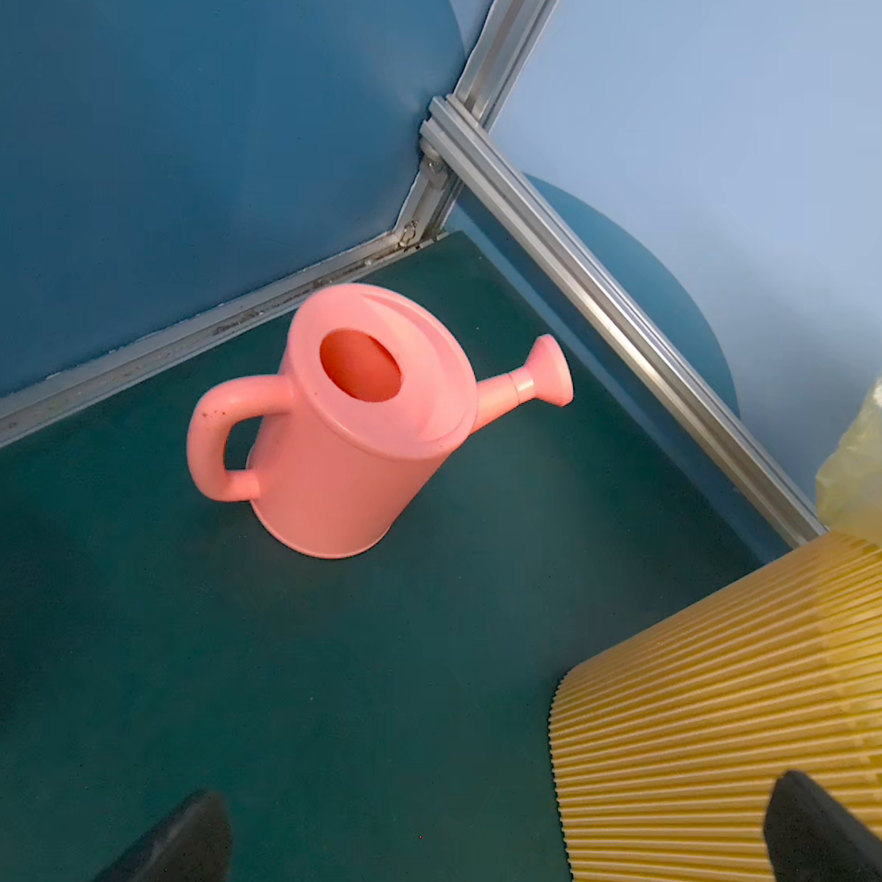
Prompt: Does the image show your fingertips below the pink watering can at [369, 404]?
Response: Yes.

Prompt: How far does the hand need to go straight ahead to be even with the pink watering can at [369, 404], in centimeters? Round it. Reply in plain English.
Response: Along the gripper's pointing direction, the pink watering can at [369, 404] lies ahead of the fingertips by 17 centimeters.

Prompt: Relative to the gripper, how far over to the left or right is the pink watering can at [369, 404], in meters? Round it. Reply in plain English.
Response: For the fingers to line up with the pink watering can at [369, 404], the hand should shift 0.05 meters to the left.

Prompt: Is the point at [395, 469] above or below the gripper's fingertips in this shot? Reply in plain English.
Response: The point at [395, 469] appears above the gripper's fingertips in the shot.

